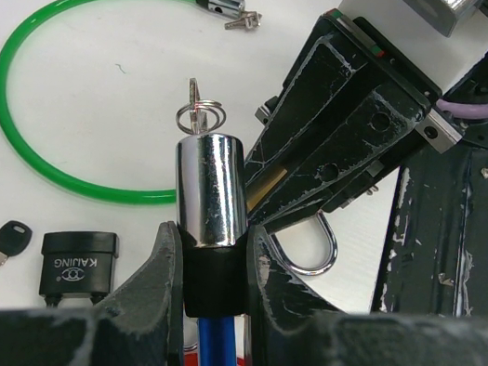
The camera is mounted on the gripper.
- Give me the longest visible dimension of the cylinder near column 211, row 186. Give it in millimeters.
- ~38 millimeters
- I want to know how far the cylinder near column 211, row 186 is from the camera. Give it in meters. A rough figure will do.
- ~0.13 meters
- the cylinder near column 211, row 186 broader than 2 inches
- no
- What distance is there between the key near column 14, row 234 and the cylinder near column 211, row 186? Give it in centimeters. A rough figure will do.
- ~26 centimeters
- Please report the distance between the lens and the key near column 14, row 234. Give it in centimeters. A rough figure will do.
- ~33 centimeters
